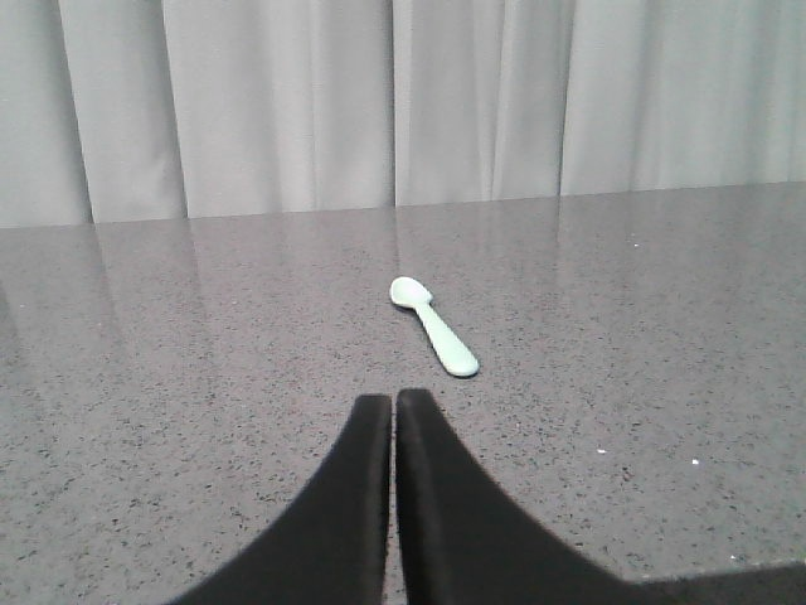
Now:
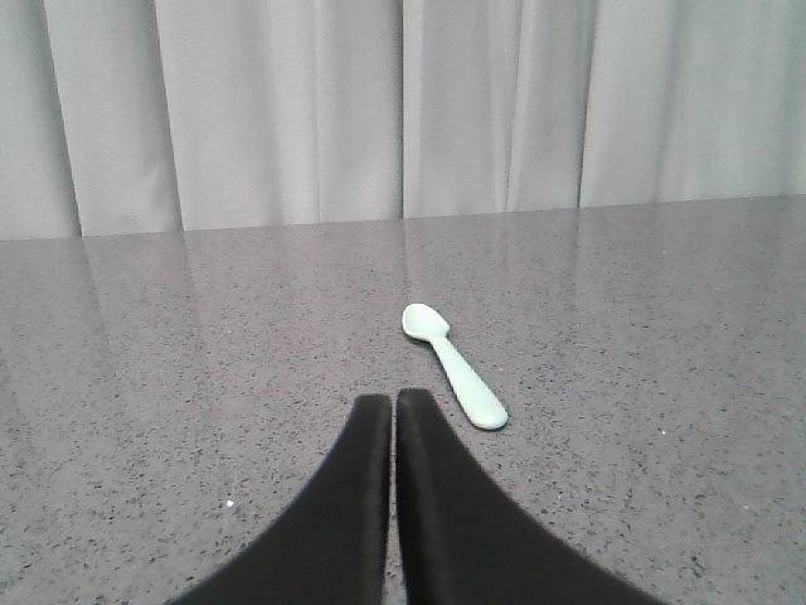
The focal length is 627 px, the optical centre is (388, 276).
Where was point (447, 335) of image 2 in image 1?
[430, 304]
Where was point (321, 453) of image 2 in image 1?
[317, 395]
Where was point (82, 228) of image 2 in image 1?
[94, 216]
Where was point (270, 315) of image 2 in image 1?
[271, 289]
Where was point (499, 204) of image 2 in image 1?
[484, 193]
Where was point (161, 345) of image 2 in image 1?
[174, 314]
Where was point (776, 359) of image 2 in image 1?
[719, 321]
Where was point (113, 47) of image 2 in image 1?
[124, 45]
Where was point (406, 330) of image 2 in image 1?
[393, 300]
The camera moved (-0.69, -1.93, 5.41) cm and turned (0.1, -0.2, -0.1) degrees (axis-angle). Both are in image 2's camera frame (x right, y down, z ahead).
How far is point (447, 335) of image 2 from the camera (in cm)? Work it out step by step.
In image 1: (430, 304)
Lens distortion: small
Without the rotation = (430, 304) rotated by (-0.1, 0.2, 0.1) degrees = (432, 305)
Shift in y = 305 - 335 = -30 px
Pixels from centre = 305 - 276 = 29 px
Depth = (focal length × move down - pixels from centre × move ahead) / shift = (627 × (-1.93) - 29 × 5.41) / (-30) = (-1210.11 - 156.89) / (-30) = -1367 / (-30) = 45.6 cm
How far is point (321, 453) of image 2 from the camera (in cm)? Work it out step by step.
In image 1: (317, 395)
Lens distortion: small
Without the rotation = (317, 395) rotated by (-0.1, 0.2, 0.1) degrees = (319, 396)
Shift in y = 396 - 453 = -57 px
Pixels from centre = 396 - 276 = 120 px
Depth = (focal length × move down - pixels from centre × move ahead) / shift = (627 × (-1.93) - 120 × 5.41) / (-57) = (-1210.11 - 649.2) / (-57) = -1859.31 / (-57) = 32.6 cm
